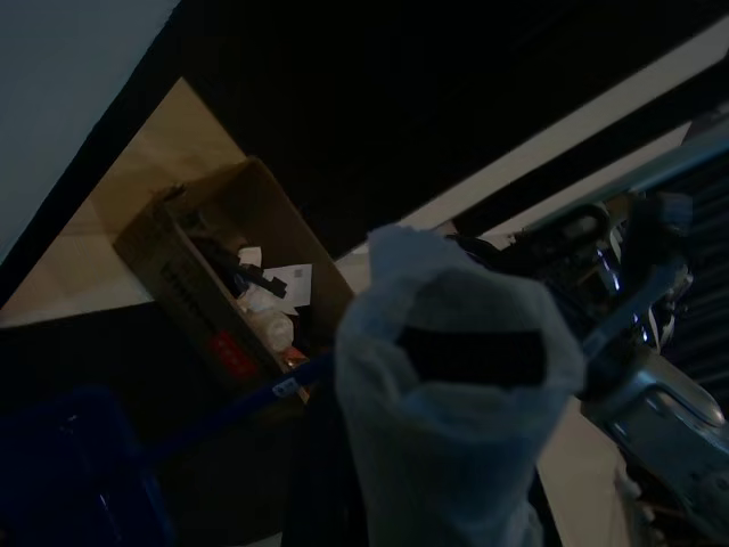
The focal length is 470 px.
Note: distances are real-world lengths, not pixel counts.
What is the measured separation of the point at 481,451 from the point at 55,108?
14.81 inches

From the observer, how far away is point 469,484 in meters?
0.069

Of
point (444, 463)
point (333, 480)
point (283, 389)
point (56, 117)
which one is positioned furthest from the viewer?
point (283, 389)

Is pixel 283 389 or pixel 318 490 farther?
pixel 283 389

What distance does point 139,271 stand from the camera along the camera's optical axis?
748mm

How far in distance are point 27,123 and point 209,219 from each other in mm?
576

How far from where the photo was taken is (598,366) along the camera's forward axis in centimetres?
25.7

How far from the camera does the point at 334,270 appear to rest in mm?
915

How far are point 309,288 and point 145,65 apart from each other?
63.2cm

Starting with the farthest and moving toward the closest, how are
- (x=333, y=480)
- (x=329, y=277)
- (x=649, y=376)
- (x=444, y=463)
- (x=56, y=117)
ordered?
1. (x=329, y=277)
2. (x=56, y=117)
3. (x=649, y=376)
4. (x=333, y=480)
5. (x=444, y=463)

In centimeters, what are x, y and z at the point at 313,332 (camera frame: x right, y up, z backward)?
(-11.2, -12.4, -93.8)

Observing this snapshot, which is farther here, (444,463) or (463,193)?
(463,193)

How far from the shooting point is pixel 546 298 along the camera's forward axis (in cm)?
8.6

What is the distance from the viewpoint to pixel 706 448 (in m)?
0.248

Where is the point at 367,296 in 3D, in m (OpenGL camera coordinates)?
(0.000, -0.005, -0.091)

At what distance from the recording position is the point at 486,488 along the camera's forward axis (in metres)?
0.069

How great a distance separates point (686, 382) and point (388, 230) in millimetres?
224

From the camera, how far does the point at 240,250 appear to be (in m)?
0.874

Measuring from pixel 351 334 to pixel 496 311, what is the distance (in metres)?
0.026

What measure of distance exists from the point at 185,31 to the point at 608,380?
1.132 feet

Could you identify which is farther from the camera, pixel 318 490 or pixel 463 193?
pixel 463 193

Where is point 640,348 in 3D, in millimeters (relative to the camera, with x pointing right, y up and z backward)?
(154, -44, -263)

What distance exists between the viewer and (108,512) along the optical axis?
578 millimetres
